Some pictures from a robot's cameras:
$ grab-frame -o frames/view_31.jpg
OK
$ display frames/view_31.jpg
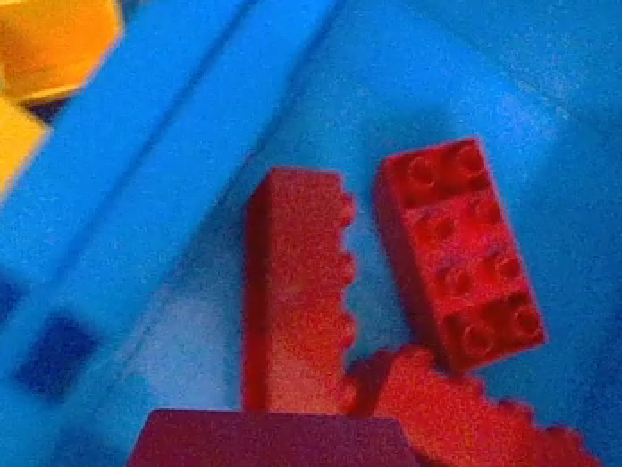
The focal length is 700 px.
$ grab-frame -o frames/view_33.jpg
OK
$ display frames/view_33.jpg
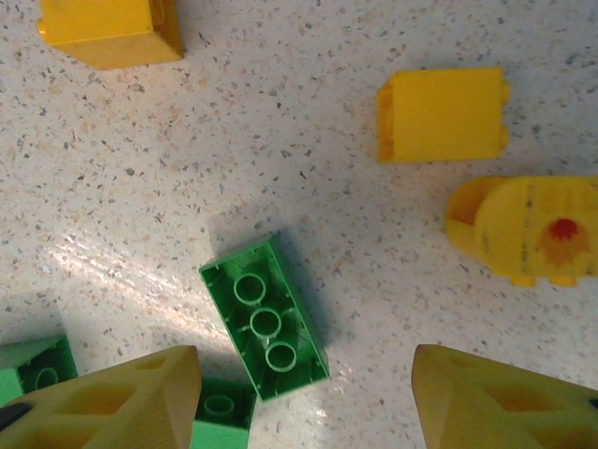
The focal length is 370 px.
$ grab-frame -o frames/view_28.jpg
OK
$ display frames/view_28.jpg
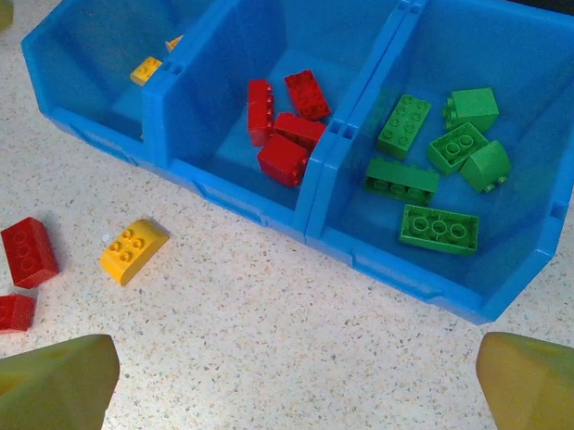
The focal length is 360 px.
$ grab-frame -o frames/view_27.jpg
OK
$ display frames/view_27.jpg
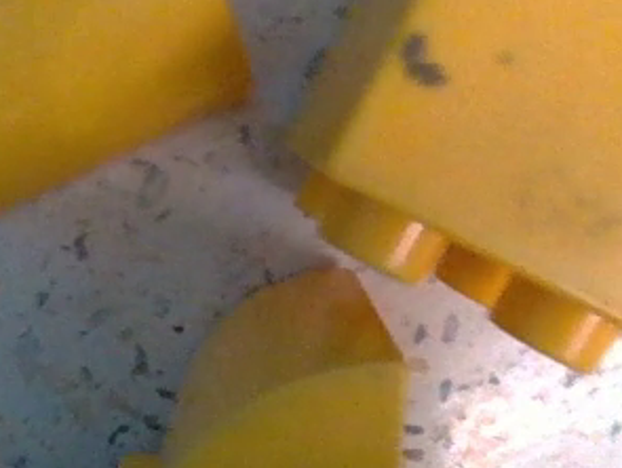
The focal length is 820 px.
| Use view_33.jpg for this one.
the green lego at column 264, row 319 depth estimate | 0.157 m |
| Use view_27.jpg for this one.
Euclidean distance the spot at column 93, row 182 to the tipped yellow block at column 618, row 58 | 0.051 m |
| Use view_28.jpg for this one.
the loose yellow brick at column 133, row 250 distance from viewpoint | 0.341 m |
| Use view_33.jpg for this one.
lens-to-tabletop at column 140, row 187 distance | 0.165 m |
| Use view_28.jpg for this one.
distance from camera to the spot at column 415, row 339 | 0.305 m |
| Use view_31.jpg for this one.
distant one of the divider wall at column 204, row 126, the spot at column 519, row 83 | The spot at column 519, row 83 |
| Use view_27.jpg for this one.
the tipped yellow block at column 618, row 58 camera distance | 0.057 m |
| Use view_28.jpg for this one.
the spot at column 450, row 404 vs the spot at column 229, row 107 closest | The spot at column 450, row 404 |
